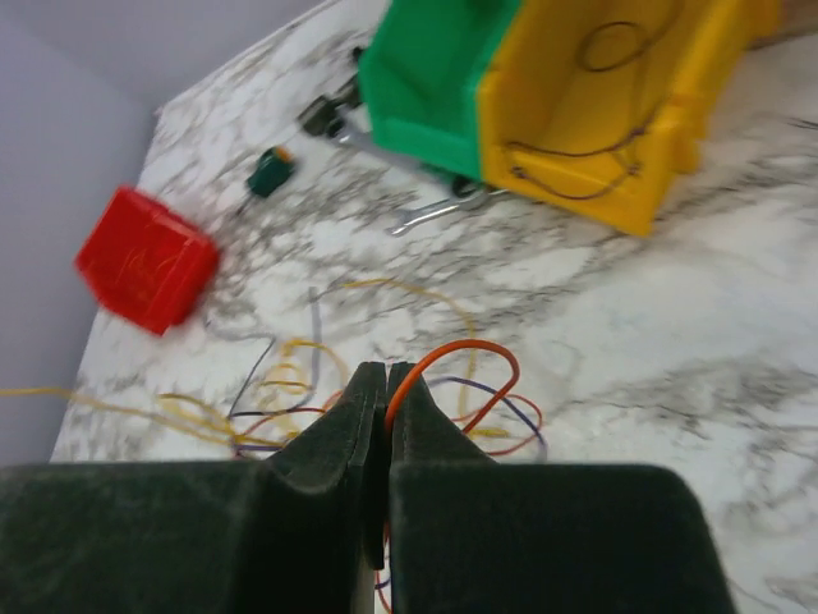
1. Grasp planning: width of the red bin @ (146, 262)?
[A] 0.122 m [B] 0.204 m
[A] 0.122 m
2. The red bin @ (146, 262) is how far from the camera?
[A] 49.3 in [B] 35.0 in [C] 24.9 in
[C] 24.9 in
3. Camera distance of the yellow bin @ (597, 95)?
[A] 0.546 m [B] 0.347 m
[B] 0.347 m
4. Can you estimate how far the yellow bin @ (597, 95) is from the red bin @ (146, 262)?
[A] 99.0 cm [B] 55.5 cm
[B] 55.5 cm
